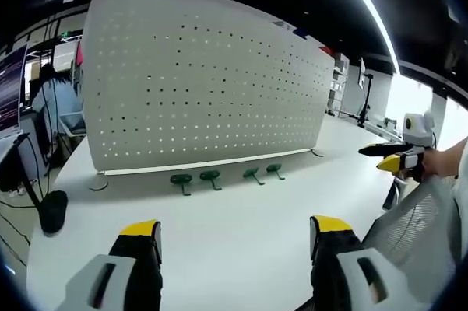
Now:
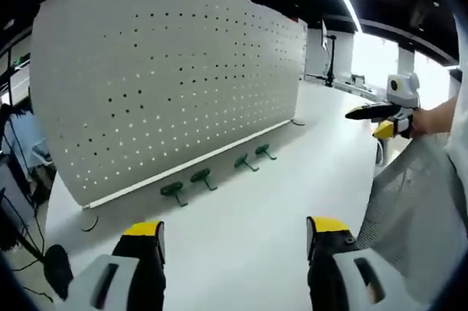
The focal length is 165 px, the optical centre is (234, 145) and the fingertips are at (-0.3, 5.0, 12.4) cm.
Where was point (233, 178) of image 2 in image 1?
[239, 185]
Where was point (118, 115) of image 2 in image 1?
[152, 104]
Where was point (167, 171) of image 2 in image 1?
[181, 165]
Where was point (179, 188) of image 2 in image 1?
[187, 181]
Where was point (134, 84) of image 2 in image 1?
[170, 82]
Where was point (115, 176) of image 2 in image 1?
[135, 154]
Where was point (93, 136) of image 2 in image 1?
[126, 115]
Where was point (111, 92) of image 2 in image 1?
[150, 84]
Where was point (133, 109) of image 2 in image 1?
[166, 103]
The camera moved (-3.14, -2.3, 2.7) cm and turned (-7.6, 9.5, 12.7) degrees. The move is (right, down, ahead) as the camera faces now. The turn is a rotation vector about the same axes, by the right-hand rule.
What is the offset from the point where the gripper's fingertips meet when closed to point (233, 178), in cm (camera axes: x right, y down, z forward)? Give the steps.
In image 1: (239, 185)
Lens distortion: too large to triangulate
Depth by eye ≈ 32.3 cm
Right of the camera = (x - centre x) · depth / focal length = (233 - 234) · 32.3 / 165 = -0.2 cm
Down from the camera = (y - centre y) · depth / focal length = (178 - 145) · 32.3 / 165 = 6.5 cm
From the fingertips = (right, down, depth) - fingertips = (-0.2, 6.5, 32.3) - (-0.3, 5.0, 12.4) = (0.1, 1.5, 19.9) cm
Would the fingertips close on that exact spot? no
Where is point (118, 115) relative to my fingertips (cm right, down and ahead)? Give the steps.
In image 1: (152, 104)
Lens distortion: too large to triangulate
Depth by eye ≈ 21.2 cm
Right of the camera ≈ -18.4 cm
Down from the camera ≈ -4.7 cm
From the fingertips = (right, down, depth) - fingertips = (-18.4, -4.7, 21.2) - (-0.3, 5.0, 12.4) = (-18.1, -9.7, 8.8) cm
Would the fingertips close on that exact spot? no
